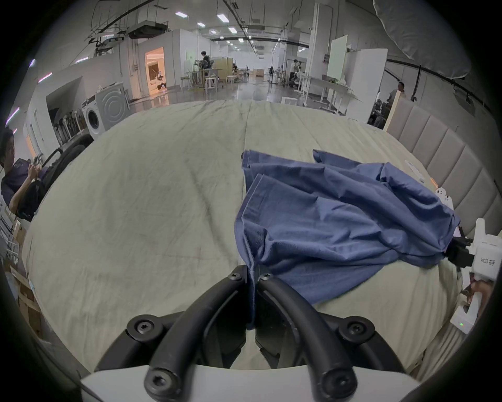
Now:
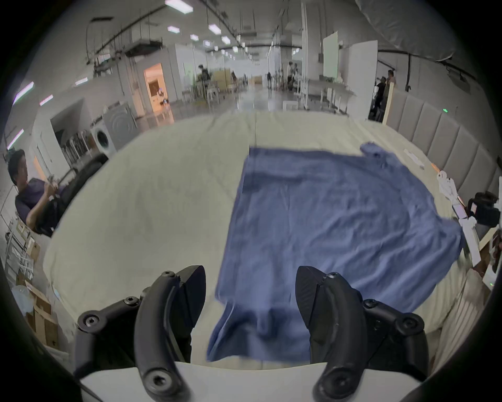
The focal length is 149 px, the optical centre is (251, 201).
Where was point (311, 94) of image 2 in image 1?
[312, 93]
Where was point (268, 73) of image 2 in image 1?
[271, 67]
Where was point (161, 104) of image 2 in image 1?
[159, 87]
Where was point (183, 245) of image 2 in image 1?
[141, 254]
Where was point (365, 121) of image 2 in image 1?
[366, 125]
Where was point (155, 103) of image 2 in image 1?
[153, 86]
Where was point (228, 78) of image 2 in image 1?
[229, 68]
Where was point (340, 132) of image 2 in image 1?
[341, 133]
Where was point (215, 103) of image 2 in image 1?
[212, 91]
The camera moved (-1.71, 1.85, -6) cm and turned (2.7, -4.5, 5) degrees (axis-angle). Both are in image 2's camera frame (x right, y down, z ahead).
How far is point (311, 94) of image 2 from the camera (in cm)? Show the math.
In image 1: (312, 93)
Lens distortion: too large to triangulate
Estimated depth ≈ 409.3 cm
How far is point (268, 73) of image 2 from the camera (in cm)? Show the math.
In image 1: (271, 67)
Lens distortion: too large to triangulate
Estimated depth ≈ 484.4 cm
